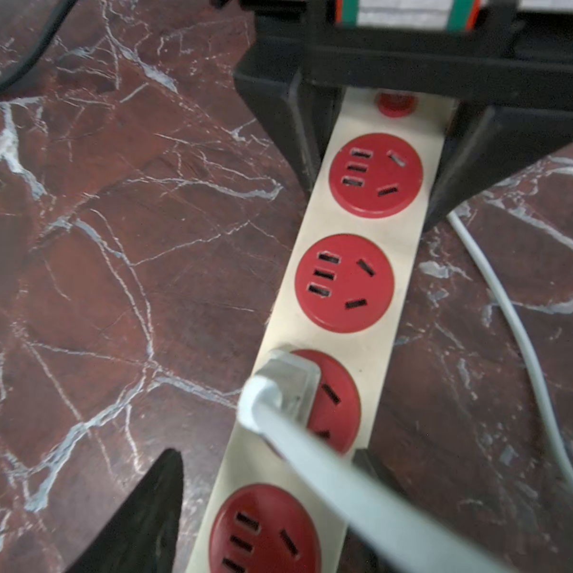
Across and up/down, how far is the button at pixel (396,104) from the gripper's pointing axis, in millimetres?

Right: 54 millimetres and up: 90 millimetres

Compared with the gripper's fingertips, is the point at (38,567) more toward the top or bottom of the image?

Bottom

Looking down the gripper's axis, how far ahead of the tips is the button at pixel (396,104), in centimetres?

Around 9.4 centimetres

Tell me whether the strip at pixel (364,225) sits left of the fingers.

No

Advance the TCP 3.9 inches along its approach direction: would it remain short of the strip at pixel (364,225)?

No

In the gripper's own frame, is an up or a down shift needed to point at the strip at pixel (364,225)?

Up

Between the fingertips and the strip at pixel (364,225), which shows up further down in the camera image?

The fingertips

